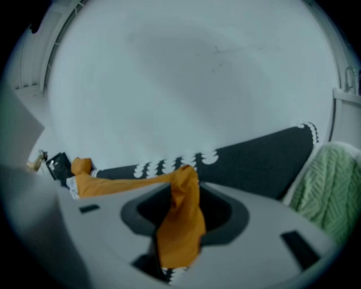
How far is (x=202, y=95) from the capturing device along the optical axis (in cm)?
21.7

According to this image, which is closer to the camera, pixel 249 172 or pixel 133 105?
pixel 249 172

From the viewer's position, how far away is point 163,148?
11.68 inches

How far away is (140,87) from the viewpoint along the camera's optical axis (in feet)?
0.757

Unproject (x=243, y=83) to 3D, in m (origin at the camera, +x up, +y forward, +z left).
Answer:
(0.164, 0.182, -0.170)

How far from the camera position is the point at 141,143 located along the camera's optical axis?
12.10 inches

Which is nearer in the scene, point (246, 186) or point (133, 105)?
point (246, 186)

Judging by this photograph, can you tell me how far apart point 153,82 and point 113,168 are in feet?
1.562

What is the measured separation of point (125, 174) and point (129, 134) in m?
0.181

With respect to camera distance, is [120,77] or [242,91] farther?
[120,77]

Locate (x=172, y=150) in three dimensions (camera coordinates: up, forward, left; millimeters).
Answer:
(-30, 293, 39)

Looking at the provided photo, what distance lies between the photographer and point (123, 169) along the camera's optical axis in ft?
1.125

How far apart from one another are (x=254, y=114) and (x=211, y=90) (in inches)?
5.83

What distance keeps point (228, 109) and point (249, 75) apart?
129mm

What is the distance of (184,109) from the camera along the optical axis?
0.786 ft

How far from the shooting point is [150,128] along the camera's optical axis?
27.8cm

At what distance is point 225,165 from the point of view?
0.219 meters
